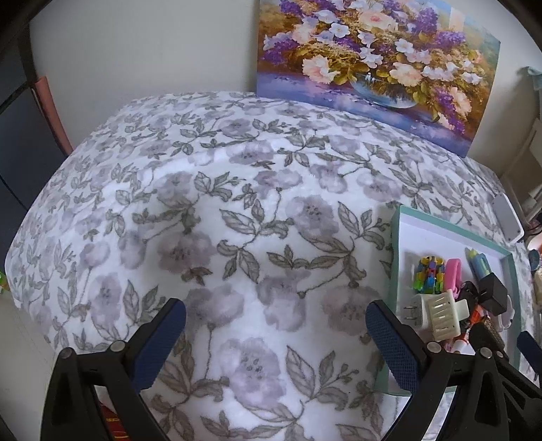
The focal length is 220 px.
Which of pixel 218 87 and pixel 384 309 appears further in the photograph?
pixel 218 87

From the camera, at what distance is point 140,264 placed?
23.1 cm

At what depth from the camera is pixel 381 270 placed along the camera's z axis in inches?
9.03

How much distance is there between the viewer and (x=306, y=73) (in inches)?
16.41

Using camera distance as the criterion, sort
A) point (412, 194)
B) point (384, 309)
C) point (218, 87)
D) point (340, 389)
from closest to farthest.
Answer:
point (384, 309) → point (340, 389) → point (412, 194) → point (218, 87)

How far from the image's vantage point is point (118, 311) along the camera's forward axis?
194 mm

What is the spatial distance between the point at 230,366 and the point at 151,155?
375 mm

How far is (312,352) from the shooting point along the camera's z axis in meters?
0.180

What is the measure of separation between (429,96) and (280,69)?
0.358 metres

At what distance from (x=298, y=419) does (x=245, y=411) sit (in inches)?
2.00

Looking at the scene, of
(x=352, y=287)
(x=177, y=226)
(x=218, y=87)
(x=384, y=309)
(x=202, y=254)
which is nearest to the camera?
(x=384, y=309)

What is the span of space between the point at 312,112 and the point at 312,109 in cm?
1.5

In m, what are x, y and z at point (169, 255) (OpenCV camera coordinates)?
(-0.123, 0.041, 0.239)

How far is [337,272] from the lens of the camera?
0.229 metres

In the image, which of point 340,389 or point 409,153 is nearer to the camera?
point 340,389

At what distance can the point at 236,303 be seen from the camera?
20.9 cm

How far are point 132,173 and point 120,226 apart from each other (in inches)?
4.46

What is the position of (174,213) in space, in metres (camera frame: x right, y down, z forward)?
(-0.131, -0.011, 0.275)

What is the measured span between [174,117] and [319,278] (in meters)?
0.474

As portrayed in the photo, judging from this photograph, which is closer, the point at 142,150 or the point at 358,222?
the point at 358,222

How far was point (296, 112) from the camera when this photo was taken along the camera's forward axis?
0.437 meters

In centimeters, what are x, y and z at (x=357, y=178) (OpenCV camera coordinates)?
(13.3, -6.6, 31.4)

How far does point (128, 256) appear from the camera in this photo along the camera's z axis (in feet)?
0.774
